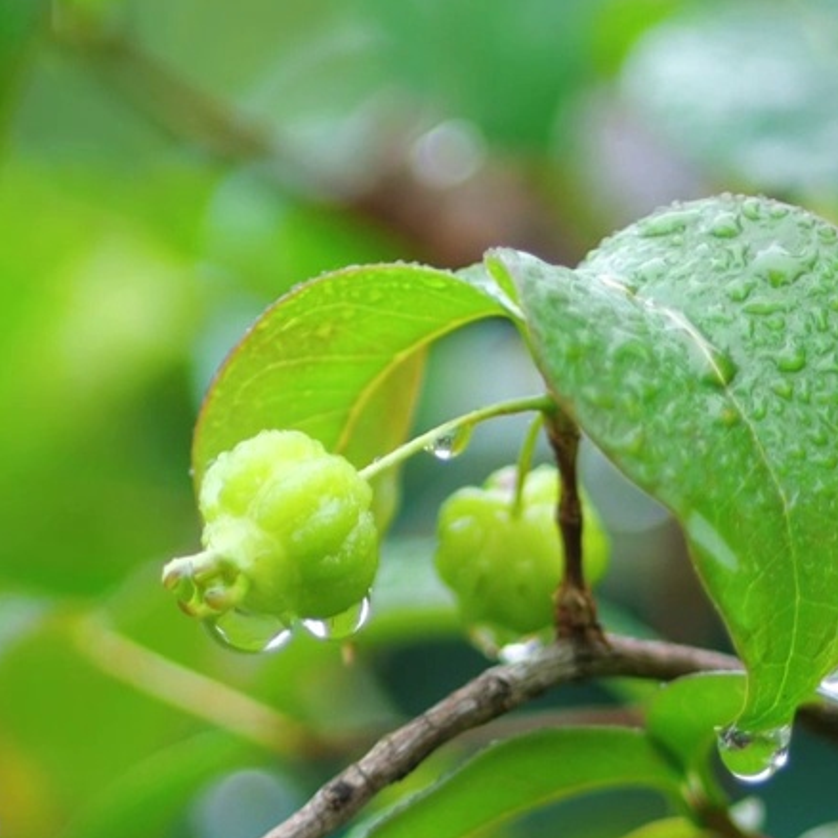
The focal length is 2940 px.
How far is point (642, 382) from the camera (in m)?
0.158
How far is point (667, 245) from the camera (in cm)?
16.9
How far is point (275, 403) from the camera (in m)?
0.182
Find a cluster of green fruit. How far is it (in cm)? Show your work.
Location: (333, 543)
Edge pixels: (170, 562), (606, 558)
Apparent span = sqrt((606 - 170)^2 + (562 - 558)^2) = 436 px
True span ≈ 2.5 cm
Distance from the camera = focal length * true span / apparent span = 2940 * 2.5 / 436 = 16.9 cm
